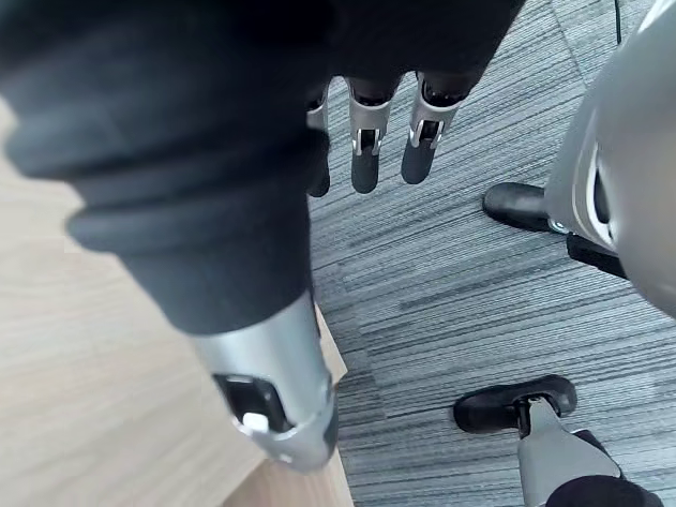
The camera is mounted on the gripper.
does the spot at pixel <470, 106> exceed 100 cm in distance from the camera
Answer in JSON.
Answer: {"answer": false}
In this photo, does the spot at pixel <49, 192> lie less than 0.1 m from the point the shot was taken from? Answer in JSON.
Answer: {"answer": false}
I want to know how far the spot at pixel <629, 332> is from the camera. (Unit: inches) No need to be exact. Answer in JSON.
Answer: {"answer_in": 19}
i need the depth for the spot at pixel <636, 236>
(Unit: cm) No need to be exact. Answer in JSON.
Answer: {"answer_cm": 16}
